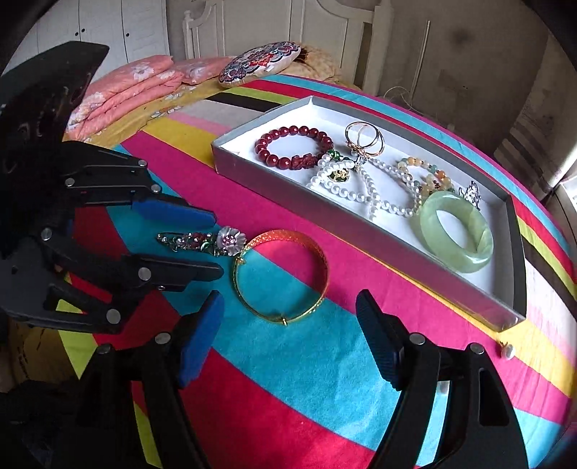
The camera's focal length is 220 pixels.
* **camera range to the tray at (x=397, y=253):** 13.0 centimeters
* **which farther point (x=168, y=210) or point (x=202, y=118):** Point (x=202, y=118)
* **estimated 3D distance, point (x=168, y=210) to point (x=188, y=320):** 7.8 centimeters
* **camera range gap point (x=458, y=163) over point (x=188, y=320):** 11.0 centimeters
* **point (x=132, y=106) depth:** 75.7 centimeters
